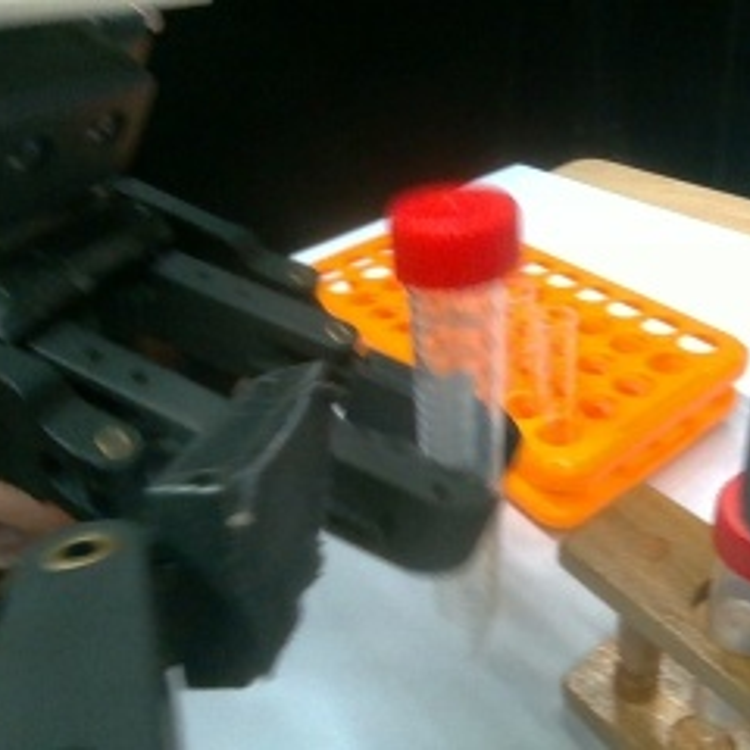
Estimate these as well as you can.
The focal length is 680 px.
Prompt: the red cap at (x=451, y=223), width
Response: 19mm

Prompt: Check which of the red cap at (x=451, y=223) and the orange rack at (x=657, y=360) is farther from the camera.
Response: The orange rack

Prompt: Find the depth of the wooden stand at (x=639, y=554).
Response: 178mm

